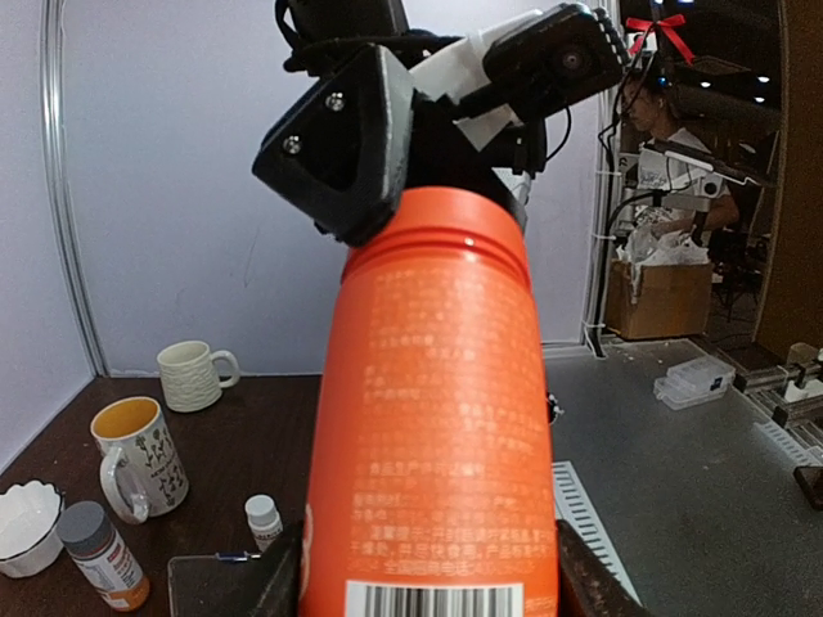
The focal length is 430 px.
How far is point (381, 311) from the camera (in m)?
0.090
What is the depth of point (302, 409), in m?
0.631
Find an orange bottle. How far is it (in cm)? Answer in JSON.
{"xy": [430, 510], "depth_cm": 6.4}
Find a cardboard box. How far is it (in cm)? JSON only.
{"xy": [670, 307], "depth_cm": 78.2}
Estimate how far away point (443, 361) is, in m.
0.081
